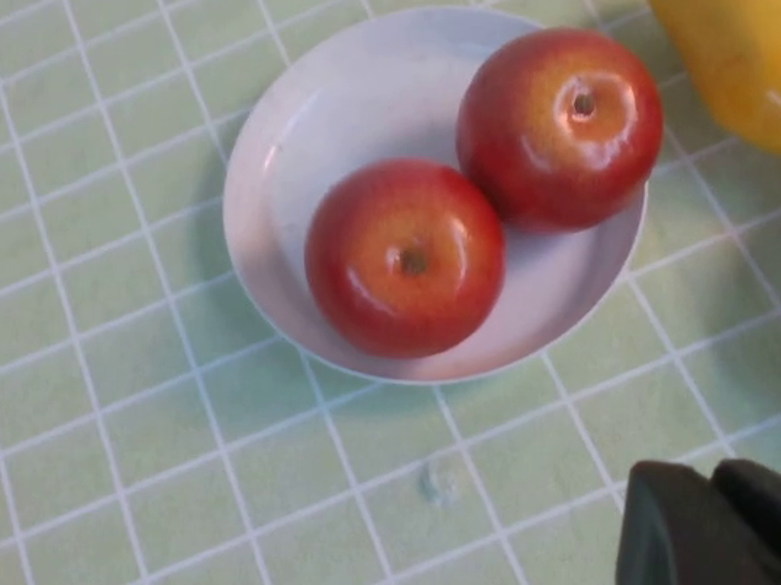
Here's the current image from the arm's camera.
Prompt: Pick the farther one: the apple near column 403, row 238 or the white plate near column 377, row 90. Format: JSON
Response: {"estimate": "white plate"}

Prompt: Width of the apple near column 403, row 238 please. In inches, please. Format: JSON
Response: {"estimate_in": 3.0}

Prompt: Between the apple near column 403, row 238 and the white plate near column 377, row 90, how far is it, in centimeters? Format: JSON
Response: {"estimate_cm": 14.1}

